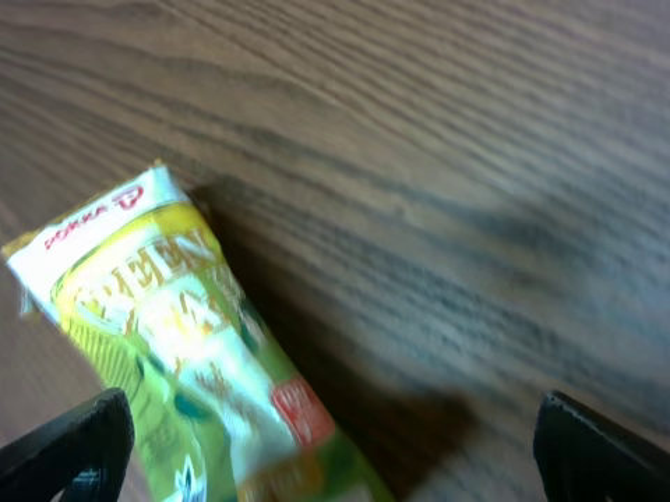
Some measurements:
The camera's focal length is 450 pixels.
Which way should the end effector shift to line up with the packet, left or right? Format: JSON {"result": "left"}
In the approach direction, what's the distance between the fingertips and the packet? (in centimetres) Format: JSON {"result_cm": 3.3}
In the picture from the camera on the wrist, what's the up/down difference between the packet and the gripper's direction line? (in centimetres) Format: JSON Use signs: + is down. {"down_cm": -1.7}
